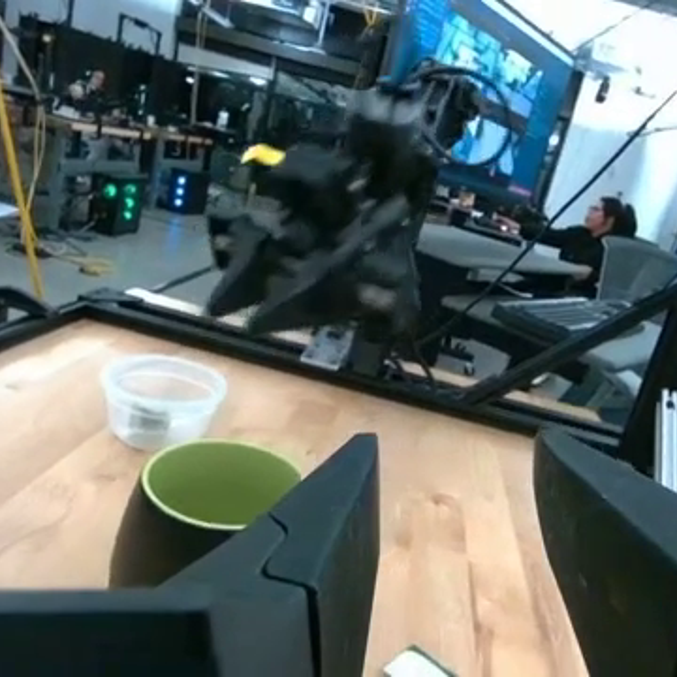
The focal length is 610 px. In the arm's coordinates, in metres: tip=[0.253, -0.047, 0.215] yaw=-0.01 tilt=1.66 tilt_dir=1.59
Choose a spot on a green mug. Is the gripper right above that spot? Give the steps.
Green mug: at (213, 482)
Spot straight below the gripper: below the picture
Error right in the picture ≈ -0.080 m
Error up in the picture ≈ 0.211 m
Picture right, in the arm's axes = (cos(yaw), sin(yaw)) = (cos(-0.01), sin(-0.01)) = (1.000, -0.010)
Picture up, in the arm's axes = (-sin(yaw), cos(yaw)) = (0.010, 1.000)
Move = error right * picture right + error up * picture up = -0.080 * (1.000, -0.010) + 0.211 * (0.010, 1.000) = (-0.078, 0.212) m
New position = tip + move = (0.253, -0.047) + (-0.078, 0.212) = (0.175, 0.165) m
Length of the move = sqrt((-0.078)^2 + 0.212^2) = 0.226 m
Lined up (within 0.02 m)? 0.226 >= 0.02, so no
